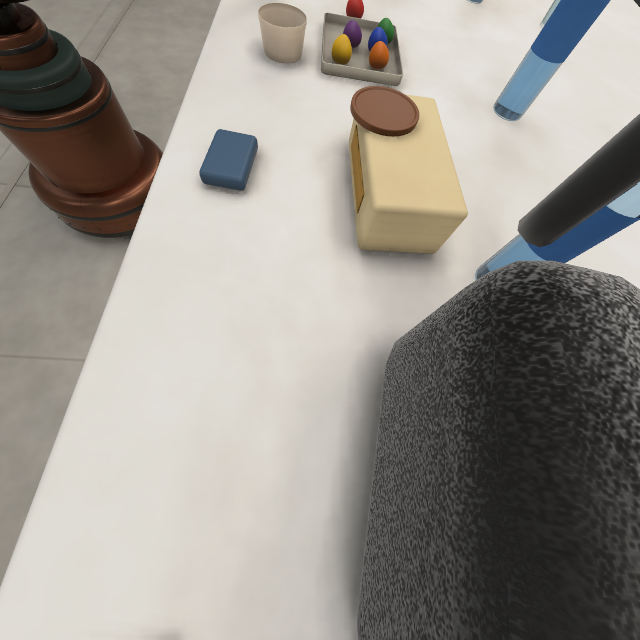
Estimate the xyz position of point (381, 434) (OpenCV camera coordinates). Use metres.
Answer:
(0.060, 0.112, 0.258)

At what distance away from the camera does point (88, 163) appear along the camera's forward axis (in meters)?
0.940

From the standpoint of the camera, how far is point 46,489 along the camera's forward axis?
10.15 inches

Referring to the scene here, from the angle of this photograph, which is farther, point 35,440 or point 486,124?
point 35,440

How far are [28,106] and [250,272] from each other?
104.8 cm

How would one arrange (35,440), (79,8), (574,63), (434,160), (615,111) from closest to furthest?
1. (434,160)
2. (615,111)
3. (574,63)
4. (35,440)
5. (79,8)

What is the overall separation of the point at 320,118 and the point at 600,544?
64.6cm

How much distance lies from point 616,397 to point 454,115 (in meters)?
0.687

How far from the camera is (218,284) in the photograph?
36.1 cm

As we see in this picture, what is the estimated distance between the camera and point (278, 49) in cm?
55.0

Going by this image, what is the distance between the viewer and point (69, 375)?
964mm

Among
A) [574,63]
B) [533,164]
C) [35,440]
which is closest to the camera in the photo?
[533,164]

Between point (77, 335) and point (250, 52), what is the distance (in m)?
1.107

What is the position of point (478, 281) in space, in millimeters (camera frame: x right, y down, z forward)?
(106, -26, 176)

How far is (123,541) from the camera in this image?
0.250 metres

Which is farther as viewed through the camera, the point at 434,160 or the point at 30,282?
the point at 30,282

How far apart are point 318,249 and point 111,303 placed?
28.4cm

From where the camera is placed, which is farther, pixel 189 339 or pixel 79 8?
pixel 79 8

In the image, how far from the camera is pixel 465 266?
0.423m

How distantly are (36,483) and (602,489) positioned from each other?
1329 mm

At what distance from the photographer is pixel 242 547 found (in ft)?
0.849

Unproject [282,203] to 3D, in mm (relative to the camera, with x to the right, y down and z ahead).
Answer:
(-61, -189, 427)

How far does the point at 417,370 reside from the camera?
21.3cm
